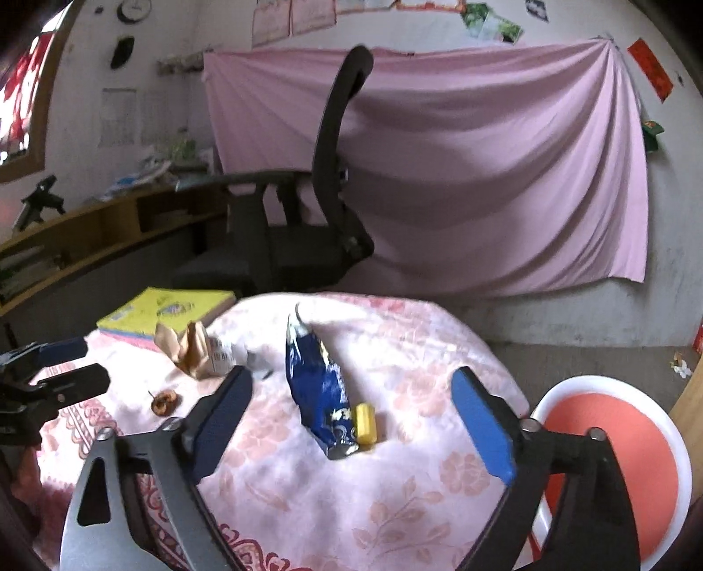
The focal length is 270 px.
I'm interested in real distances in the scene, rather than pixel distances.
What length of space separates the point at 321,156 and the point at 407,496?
527 mm

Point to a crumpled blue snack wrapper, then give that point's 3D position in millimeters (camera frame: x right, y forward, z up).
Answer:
(319, 387), at (-23, 208, -76)

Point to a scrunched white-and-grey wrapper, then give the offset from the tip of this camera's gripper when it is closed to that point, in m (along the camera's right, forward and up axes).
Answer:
(226, 354), offset (-0.109, 0.090, -0.018)

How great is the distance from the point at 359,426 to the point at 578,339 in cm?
135.3

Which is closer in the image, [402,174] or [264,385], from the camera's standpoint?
[264,385]

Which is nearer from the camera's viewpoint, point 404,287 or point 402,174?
point 402,174

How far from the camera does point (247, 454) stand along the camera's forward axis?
0.146 meters

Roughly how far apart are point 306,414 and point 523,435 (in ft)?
0.515

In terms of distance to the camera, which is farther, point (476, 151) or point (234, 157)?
point (234, 157)

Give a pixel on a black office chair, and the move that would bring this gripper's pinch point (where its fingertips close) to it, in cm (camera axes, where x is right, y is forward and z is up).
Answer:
[303, 229], offset (-15.2, 76.9, 25.5)

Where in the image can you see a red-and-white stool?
(615,444)

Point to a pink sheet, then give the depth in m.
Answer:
(483,167), 0.765 m

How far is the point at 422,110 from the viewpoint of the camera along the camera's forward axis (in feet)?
2.406

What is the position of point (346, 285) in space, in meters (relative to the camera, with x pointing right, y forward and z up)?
(-0.006, 1.063, 0.029)

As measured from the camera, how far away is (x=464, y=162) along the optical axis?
780 millimetres

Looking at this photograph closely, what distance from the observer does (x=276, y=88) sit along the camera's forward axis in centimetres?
79.3

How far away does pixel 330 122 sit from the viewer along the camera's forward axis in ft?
1.471

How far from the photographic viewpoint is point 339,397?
191 mm

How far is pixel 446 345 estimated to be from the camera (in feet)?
0.808

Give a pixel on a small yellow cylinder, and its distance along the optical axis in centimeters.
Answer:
(366, 423), 16.9 centimeters

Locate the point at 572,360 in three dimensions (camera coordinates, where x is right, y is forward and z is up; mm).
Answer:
(1020, 886, -308)

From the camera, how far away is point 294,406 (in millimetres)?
197

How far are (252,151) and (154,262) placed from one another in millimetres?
638
